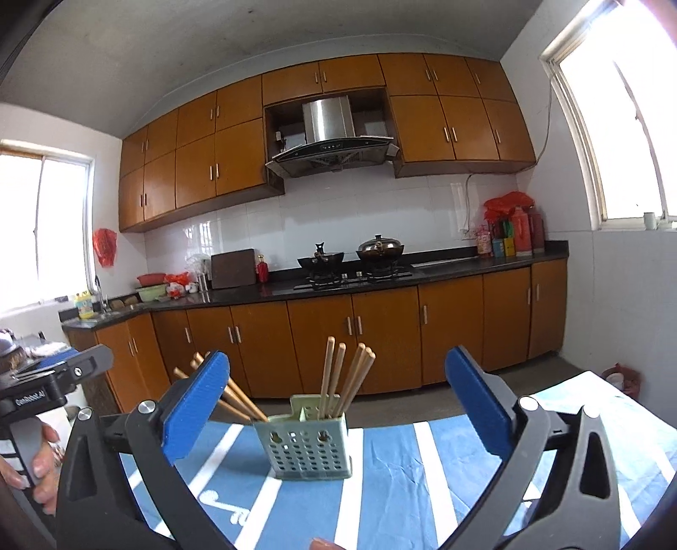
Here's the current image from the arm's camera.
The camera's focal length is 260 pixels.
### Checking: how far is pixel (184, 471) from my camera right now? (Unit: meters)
about 0.313 m

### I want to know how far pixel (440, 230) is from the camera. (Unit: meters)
about 1.906 m

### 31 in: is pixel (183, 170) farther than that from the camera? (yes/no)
yes

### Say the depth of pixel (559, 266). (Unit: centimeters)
about 129.3 cm

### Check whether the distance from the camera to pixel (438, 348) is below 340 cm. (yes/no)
yes

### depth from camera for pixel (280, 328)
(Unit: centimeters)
about 150.0 cm

